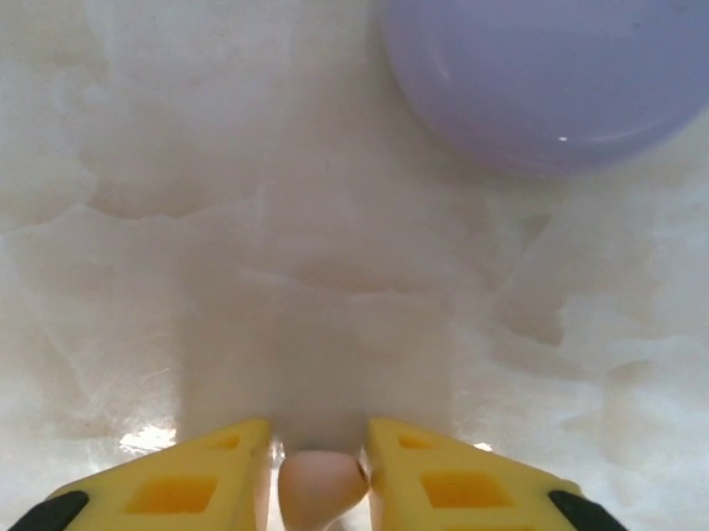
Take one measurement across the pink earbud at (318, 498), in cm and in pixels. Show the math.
Real size ~ 1.5 cm
Endpoints: (278, 498), (363, 498)
Size in pixels = 363 - 278 = 85 px
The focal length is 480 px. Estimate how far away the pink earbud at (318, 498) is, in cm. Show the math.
Distance from the camera = focal length * real size / size in pixels = 480 * 1.5 / 85 = 8.5 cm
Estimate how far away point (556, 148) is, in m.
0.063
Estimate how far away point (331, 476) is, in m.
0.086
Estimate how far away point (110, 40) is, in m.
0.075
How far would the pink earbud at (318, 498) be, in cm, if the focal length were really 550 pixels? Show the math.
Distance from the camera = focal length * real size / size in pixels = 550 * 1.5 / 85 = 9.7 cm
